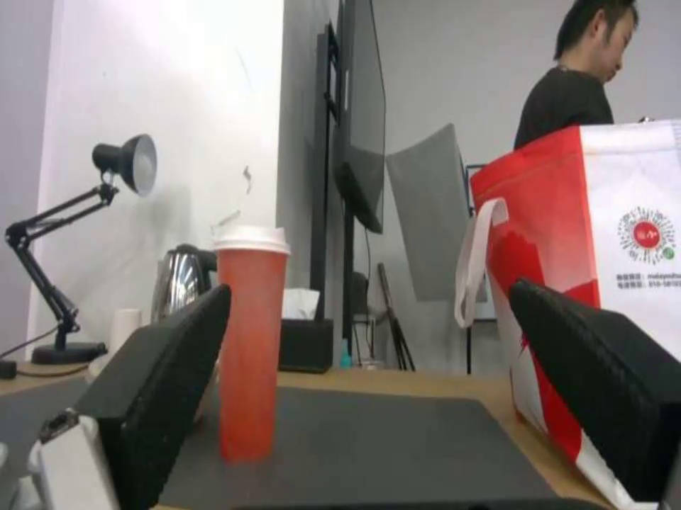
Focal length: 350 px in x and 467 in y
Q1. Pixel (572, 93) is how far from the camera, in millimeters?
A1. I'd say 1057 millimeters.

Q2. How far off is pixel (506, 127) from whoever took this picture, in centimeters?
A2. I'd say 282.9 centimeters.

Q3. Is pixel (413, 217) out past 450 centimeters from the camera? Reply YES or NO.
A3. NO.

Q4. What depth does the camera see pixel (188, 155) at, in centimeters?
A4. Depth: 106.1 centimeters.

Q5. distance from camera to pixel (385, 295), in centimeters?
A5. I'd say 301.2 centimeters.

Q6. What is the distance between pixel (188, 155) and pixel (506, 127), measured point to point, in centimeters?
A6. It comes to 260.6 centimeters.

